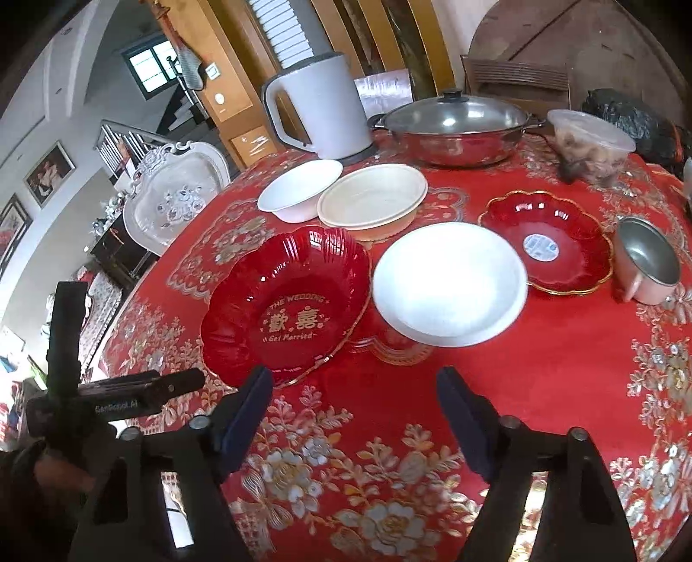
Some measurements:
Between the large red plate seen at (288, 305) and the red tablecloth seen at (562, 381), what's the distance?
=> ~30.1cm
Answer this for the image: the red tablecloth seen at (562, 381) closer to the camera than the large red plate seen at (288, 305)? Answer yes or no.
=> Yes
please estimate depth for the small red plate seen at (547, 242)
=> ~24.3cm
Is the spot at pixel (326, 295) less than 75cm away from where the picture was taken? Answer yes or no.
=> Yes
